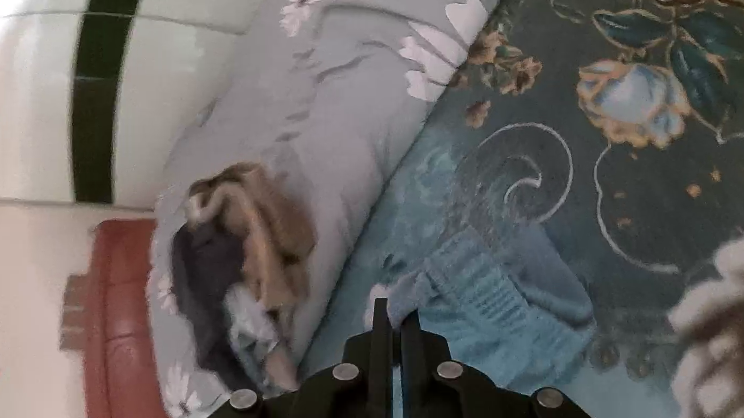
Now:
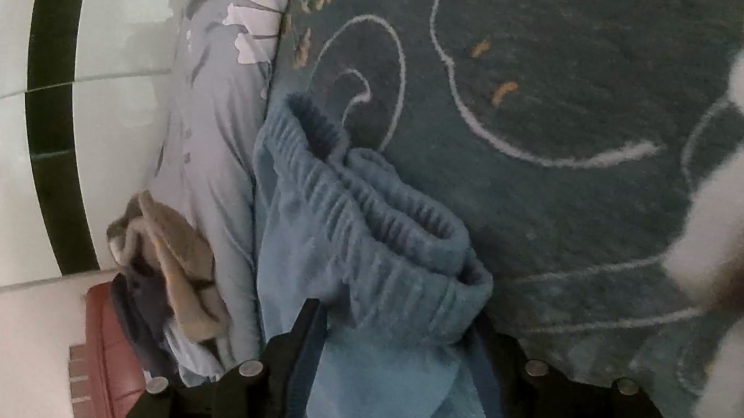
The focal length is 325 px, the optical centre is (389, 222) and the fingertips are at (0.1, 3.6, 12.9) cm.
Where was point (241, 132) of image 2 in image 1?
[390, 150]
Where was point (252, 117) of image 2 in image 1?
[403, 141]
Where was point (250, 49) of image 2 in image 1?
[423, 87]
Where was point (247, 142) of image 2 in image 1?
[393, 157]
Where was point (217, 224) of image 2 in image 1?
[335, 217]
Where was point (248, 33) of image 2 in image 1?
[425, 73]
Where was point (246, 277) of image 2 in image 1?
[342, 263]
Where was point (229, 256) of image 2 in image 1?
[336, 244]
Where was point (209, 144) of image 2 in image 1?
[348, 148]
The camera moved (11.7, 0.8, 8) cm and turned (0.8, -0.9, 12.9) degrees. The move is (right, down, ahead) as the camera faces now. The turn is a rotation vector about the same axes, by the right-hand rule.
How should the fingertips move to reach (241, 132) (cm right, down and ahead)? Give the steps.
In image 1: (390, 150)
Lens distortion: too large to triangulate
Estimated depth ≈ 25.2 cm
Right of the camera ≈ -12.8 cm
Down from the camera ≈ -7.8 cm
Offset = (right, down, depth) - fingertips = (-12.8, -7.8, 25.2) - (0.1, 3.6, 12.9) = (-12.9, -11.4, 12.3) cm
If I closed now, would that point be between the fingertips? no
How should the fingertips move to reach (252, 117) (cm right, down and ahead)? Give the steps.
In image 1: (403, 141)
Lens distortion: too large to triangulate
Estimated depth ≈ 24.6 cm
Right of the camera ≈ -11.5 cm
Down from the camera ≈ -8.9 cm
Offset = (right, down, depth) - fingertips = (-11.5, -8.9, 24.6) - (0.1, 3.6, 12.9) = (-11.6, -12.5, 11.7) cm
If I closed now, would that point be between the fingertips? no
